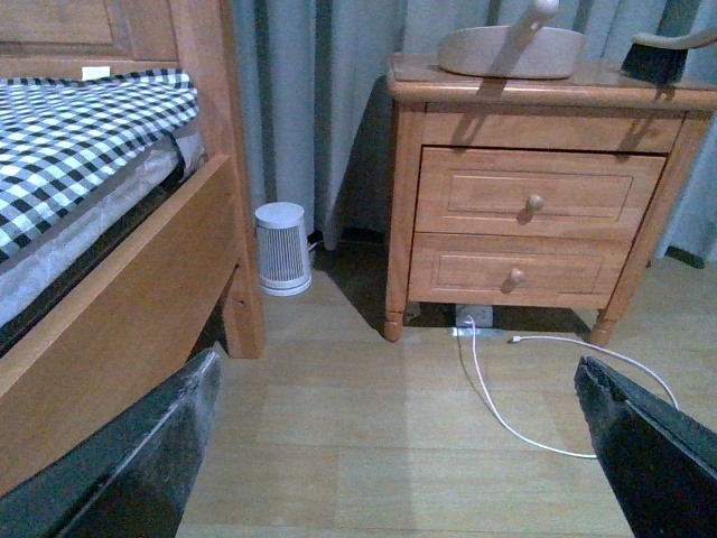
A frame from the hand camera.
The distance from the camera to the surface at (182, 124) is 20.0 inches.
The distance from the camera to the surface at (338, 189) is 42.6 inches.
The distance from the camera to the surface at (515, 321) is 38.0 inches.
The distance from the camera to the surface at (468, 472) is 26.2 inches.
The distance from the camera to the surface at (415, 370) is 33.3 inches.
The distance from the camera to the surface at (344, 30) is 35.3 inches.
